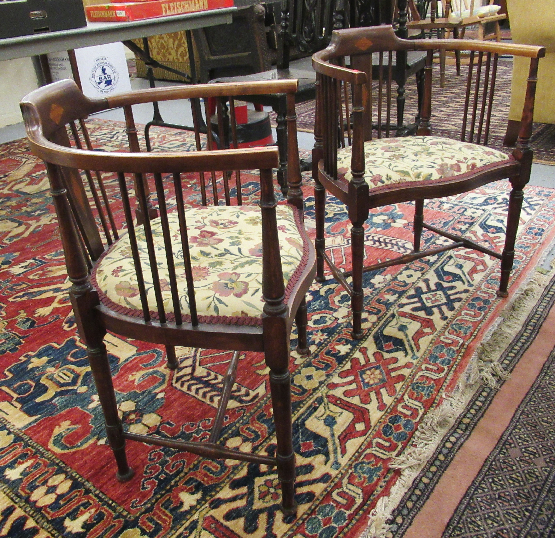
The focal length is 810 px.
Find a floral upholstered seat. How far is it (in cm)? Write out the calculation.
Position in the image: (210, 264)
Endpoints: (94, 284), (307, 245)
Size in pixels = √((307 - 94)² + (284 - 245)²) = 217 px
Actual size ≈ 41.0 cm
Distance from the camera = focal length × actual size / size in pixels = 810 × 41.0 / 217 = 153.0 cm
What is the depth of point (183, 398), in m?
1.858
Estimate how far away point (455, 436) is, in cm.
169.9
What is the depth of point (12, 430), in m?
1.782
